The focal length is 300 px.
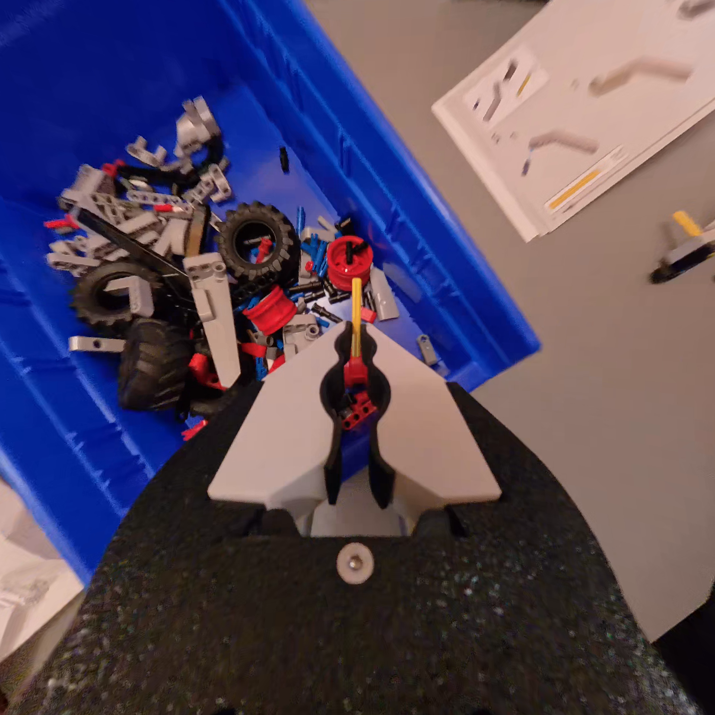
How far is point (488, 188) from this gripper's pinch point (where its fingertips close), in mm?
168

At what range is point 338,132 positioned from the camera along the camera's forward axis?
0.151 meters

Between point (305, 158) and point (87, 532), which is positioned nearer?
point (87, 532)

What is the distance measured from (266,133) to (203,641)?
0.921 feet

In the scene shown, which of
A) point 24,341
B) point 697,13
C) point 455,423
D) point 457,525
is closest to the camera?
point 457,525

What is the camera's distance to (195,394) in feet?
0.659

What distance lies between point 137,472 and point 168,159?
0.727ft

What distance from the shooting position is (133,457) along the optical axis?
172 mm

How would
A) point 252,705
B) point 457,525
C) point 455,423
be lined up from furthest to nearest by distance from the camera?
point 455,423 > point 457,525 > point 252,705

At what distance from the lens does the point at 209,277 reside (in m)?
0.199

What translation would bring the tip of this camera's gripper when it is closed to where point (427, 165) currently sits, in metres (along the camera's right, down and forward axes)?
(0.053, -0.131, 0.075)

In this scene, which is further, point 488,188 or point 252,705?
point 488,188

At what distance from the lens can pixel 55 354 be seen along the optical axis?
0.169m

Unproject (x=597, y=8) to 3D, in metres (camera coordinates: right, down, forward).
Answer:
(0.161, -0.233, 0.201)

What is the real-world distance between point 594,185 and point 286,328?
0.806 ft

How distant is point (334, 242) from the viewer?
0.203 m

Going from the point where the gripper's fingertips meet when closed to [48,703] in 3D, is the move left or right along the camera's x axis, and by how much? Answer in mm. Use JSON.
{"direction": "left", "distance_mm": 41}

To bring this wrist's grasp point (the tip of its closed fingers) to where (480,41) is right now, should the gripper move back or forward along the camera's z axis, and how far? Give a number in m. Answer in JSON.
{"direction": "forward", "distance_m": 0.074}

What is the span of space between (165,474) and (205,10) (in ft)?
0.864

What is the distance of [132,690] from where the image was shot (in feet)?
0.125

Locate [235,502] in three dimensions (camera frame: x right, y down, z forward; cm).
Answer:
(-2.6, 3.0, 6.3)

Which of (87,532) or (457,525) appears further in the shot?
(87,532)

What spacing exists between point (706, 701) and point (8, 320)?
515 mm

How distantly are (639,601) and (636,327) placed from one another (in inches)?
8.05

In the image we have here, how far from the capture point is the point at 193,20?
0.591 feet

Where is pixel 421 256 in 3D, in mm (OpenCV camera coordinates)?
(34, -54, 159)

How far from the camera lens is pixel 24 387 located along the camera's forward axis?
0.147 meters
